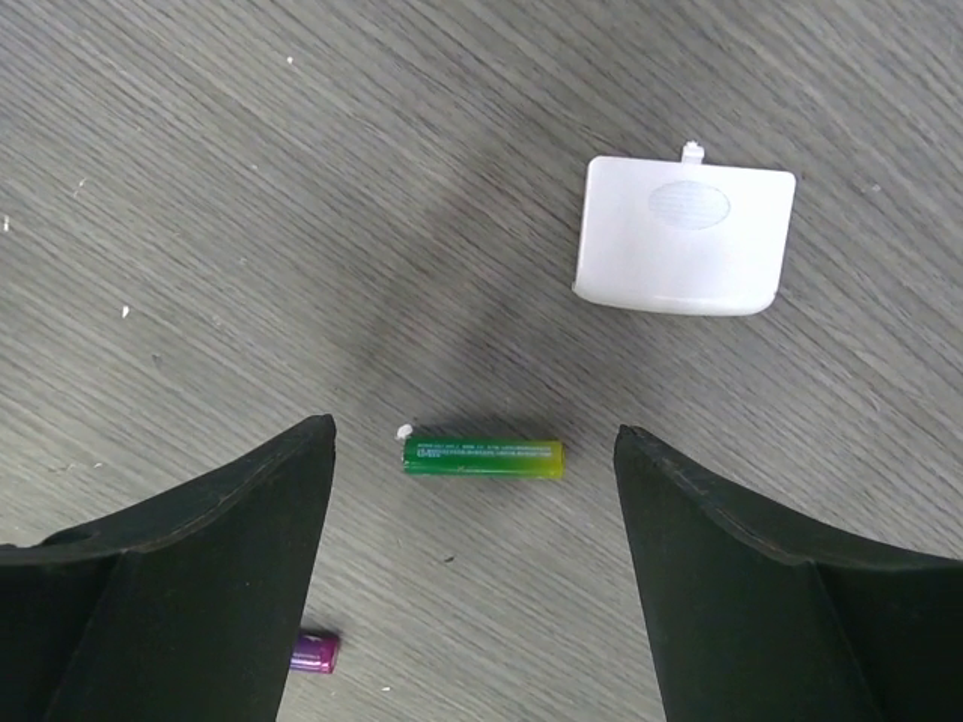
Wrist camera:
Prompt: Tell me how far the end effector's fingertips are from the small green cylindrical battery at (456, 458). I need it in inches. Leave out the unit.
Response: 0.4

